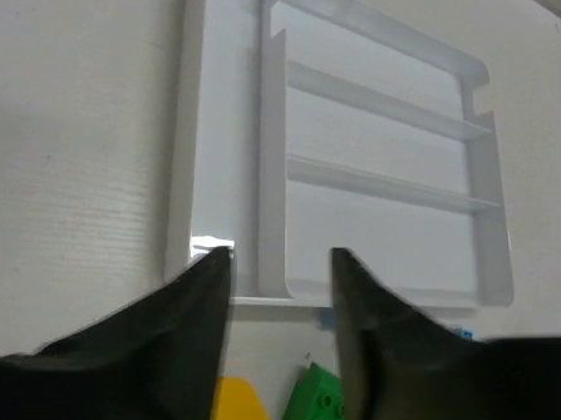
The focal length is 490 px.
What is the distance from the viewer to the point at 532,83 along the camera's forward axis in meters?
0.64

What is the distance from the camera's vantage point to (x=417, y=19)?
0.53 m

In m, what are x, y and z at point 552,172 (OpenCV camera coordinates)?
(0.352, -0.049, 0.612)

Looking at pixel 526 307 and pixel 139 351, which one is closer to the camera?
pixel 139 351

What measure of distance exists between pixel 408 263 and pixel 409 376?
404 mm

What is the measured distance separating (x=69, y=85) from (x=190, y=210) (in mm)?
114

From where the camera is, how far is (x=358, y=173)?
0.39m

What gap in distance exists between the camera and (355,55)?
0.46 meters

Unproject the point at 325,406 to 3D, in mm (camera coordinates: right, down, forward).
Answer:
(31, 133, 331)

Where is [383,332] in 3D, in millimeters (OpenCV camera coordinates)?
(17, 21, 82)

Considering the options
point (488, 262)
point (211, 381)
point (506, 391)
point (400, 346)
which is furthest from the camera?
point (488, 262)

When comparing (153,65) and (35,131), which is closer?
(35,131)

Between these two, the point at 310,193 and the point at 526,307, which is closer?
the point at 310,193

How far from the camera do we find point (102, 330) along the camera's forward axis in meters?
0.09

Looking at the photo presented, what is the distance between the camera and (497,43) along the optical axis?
605 millimetres

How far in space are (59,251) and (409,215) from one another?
29.6 cm

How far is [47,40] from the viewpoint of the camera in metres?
0.32

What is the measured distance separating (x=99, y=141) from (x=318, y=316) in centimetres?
20.2

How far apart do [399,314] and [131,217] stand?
25.7 centimetres

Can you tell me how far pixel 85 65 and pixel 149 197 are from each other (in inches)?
3.76

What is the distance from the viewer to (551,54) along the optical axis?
2.238ft

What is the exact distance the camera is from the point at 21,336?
0.905 ft

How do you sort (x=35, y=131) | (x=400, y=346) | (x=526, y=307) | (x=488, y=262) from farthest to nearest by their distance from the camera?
(x=526, y=307) → (x=488, y=262) → (x=35, y=131) → (x=400, y=346)
